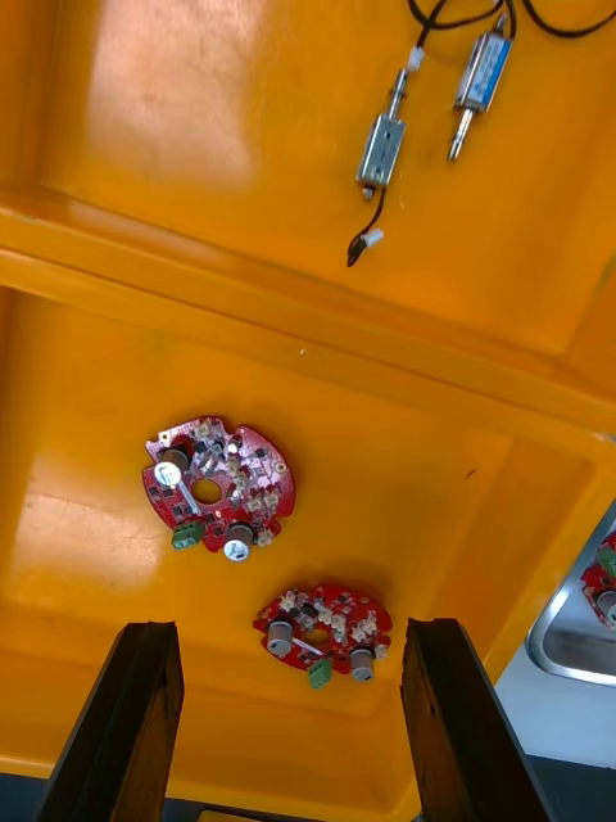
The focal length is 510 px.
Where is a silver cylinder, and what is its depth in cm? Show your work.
Pixel: (279, 637)
Opposite edges: (279, 620), (279, 656)
Size in the image = 656 - 620 = 36 px
Actual size ~ 2.3 cm
Distance from the camera = focal length * actual size / size in the image = 510 * 2.3 / 36 = 32.6 cm
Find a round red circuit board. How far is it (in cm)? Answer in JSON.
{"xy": [339, 620], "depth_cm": 33.3}
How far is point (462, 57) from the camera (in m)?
0.24
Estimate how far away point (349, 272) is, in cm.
27.1
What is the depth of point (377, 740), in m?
0.37
